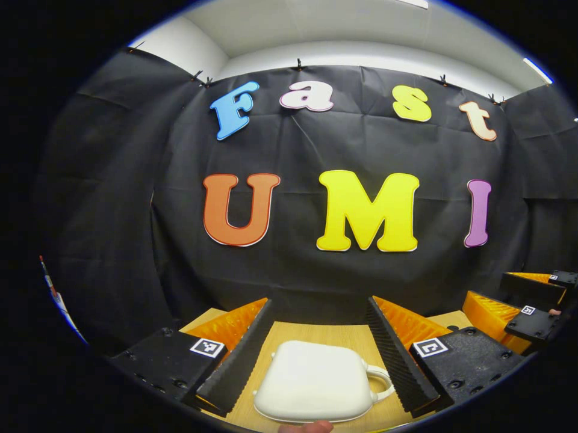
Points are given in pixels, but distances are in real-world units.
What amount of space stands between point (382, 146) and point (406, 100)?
0.948ft

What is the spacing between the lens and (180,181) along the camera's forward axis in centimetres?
62.0

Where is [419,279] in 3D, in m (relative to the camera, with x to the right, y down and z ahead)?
(0.427, 0.244, 0.506)

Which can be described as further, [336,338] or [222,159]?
[222,159]

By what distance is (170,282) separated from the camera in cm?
59.3

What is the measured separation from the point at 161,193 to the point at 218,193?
26.0cm

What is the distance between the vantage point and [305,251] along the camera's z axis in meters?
0.57

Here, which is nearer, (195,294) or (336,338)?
(336,338)

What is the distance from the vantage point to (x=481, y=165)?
46.6cm

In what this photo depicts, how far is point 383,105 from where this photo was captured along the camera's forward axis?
0.54 metres

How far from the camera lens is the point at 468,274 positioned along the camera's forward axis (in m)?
0.48

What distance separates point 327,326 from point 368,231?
1.322 feet

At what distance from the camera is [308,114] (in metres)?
0.58

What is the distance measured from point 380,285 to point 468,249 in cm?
39.3

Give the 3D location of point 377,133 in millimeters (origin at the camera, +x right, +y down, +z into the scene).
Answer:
(285, -326, 549)

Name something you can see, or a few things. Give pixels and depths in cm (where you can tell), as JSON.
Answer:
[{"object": "pale wood counter", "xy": [320, 331], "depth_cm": 53.4}, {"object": "loop handle", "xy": [382, 383]}]

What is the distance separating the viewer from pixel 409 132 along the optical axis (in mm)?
529
